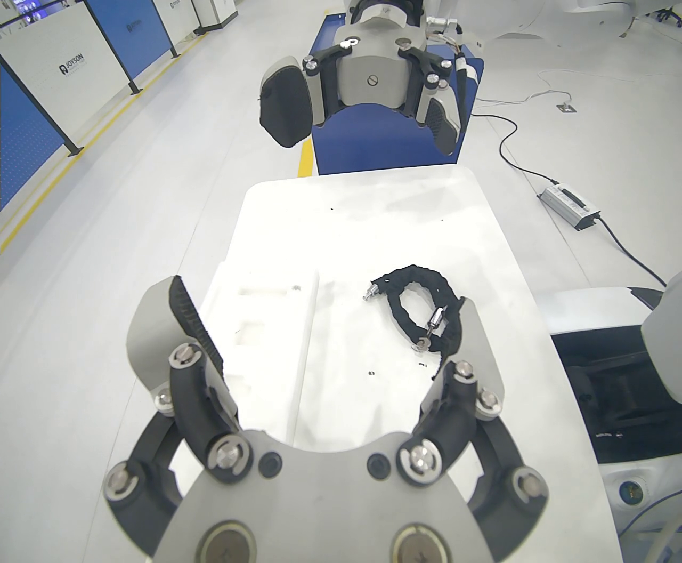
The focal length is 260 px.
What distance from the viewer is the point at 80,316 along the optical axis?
1.363 m

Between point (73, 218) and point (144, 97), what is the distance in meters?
2.321

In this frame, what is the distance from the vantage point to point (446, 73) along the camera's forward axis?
0.179 metres

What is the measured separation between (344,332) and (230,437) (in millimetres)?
390

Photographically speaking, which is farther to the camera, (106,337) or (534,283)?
(106,337)

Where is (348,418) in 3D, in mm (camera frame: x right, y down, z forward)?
(33, 194, 370)

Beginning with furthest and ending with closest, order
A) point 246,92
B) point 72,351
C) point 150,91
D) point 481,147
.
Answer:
point 150,91, point 246,92, point 481,147, point 72,351

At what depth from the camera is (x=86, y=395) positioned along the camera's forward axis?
1119mm

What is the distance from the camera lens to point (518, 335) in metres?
0.403

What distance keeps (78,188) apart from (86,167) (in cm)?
36.2

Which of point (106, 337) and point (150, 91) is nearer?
point (106, 337)

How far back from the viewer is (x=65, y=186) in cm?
217.5

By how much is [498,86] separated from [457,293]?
278.5cm

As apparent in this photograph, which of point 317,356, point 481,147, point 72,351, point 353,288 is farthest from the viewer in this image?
point 481,147

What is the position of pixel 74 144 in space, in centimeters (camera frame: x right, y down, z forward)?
(-269.2, -151.6, 248.7)

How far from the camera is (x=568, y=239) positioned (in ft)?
4.014

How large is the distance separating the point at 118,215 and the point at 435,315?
2253 millimetres

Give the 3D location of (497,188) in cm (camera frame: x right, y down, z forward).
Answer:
(102.0, -57.8, 147.1)

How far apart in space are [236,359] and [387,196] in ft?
1.625

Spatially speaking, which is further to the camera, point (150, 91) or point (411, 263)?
point (150, 91)

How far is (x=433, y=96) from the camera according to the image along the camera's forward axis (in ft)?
0.550

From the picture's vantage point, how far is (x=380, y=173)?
669mm

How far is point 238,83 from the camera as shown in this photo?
9.100ft
